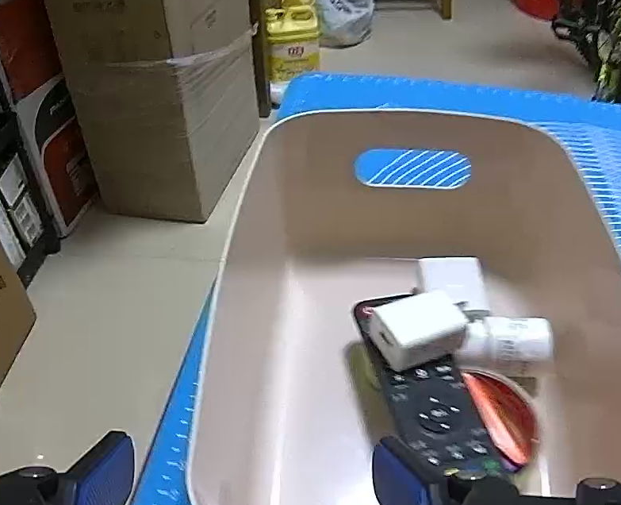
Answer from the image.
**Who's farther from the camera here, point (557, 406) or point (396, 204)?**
point (396, 204)

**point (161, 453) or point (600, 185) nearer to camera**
point (161, 453)

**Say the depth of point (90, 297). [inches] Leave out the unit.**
41.5

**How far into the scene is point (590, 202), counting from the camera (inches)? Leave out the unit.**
12.4

